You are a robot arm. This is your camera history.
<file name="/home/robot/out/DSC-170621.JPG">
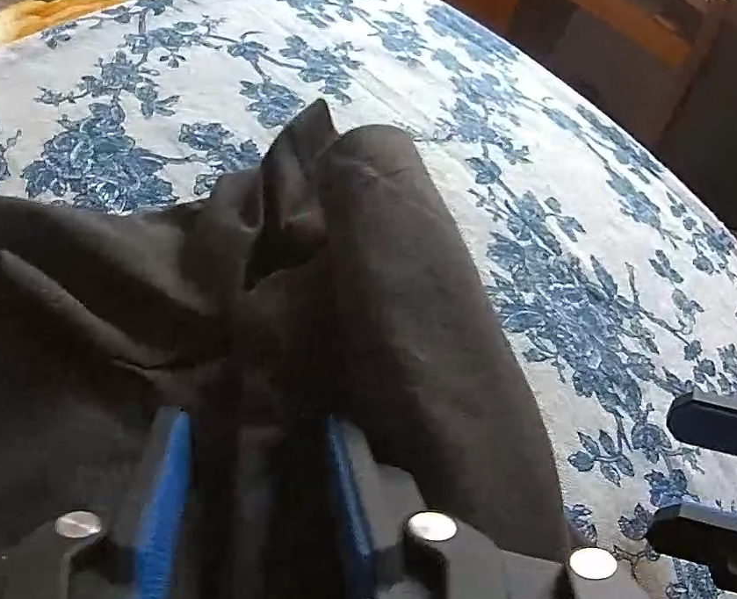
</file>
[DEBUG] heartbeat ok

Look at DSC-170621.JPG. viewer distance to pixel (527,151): 21.0 cm
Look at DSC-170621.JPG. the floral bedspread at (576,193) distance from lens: 20.4 cm
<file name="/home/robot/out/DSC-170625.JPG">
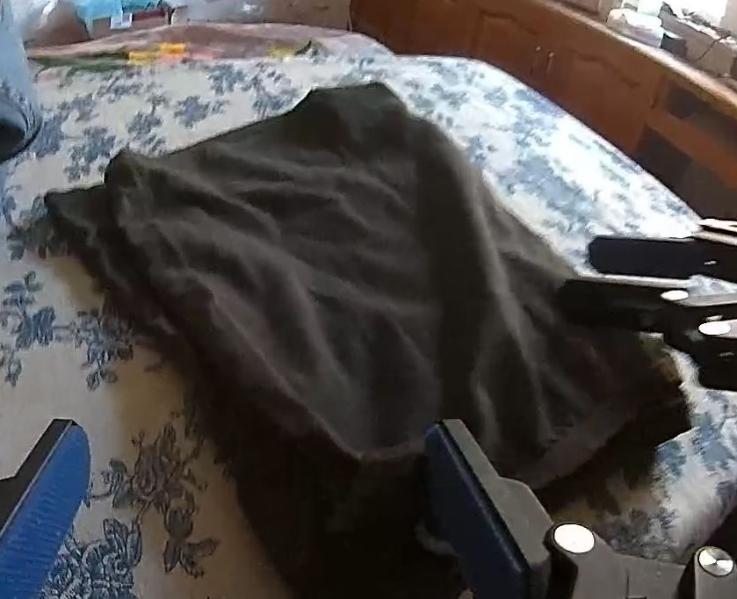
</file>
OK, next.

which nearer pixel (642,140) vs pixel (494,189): pixel (494,189)
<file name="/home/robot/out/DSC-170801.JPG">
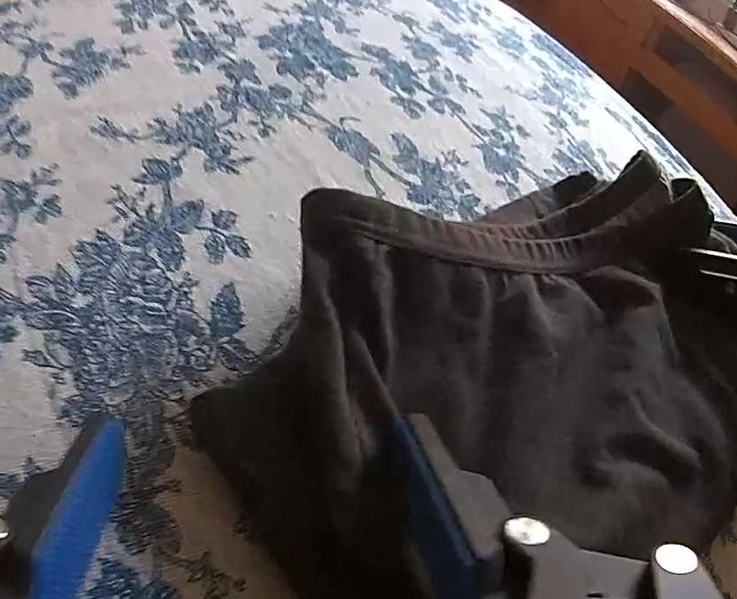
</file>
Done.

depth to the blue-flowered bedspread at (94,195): 15.3 cm
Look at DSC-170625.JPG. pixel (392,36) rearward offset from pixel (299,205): 174.7 cm
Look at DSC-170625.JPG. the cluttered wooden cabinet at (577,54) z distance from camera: 136.3 cm
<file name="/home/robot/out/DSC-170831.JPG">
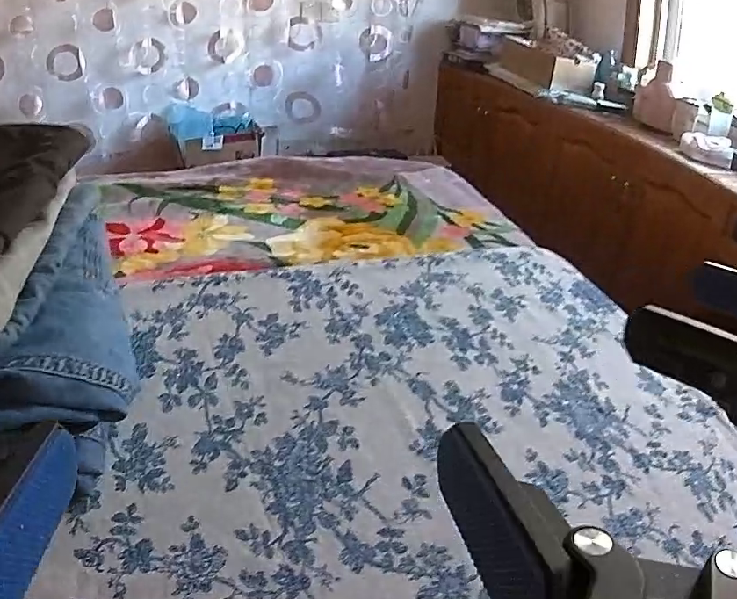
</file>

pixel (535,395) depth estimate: 38.0 cm
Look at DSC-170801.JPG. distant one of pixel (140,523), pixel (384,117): pixel (384,117)
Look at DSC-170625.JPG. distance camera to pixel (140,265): 20.3 cm
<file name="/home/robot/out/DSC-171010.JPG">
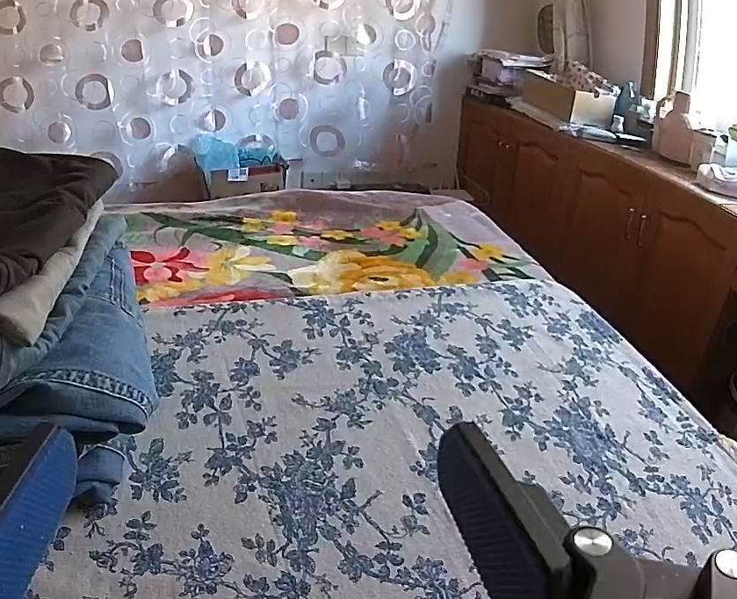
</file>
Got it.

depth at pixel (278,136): 208.8 cm
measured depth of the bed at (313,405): 38.7 cm
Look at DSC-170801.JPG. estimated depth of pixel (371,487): 10.9 cm
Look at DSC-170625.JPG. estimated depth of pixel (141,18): 156.1 cm
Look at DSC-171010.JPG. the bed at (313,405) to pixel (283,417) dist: 2.6 cm
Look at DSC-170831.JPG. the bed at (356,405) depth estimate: 35.4 cm
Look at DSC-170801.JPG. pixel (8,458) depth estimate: 10.1 cm
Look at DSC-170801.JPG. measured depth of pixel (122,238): 14.7 cm
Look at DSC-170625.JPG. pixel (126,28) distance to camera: 151.8 cm
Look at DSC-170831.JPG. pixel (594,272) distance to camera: 167.8 cm
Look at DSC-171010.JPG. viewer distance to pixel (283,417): 37.1 cm
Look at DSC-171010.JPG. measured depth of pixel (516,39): 223.2 cm
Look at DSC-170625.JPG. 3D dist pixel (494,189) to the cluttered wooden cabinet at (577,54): 132.7 cm
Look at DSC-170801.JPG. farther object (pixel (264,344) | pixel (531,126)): pixel (531,126)
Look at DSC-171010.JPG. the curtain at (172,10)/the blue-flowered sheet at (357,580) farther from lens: the curtain
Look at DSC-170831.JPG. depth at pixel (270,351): 39.0 cm
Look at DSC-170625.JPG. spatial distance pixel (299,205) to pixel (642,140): 135.4 cm
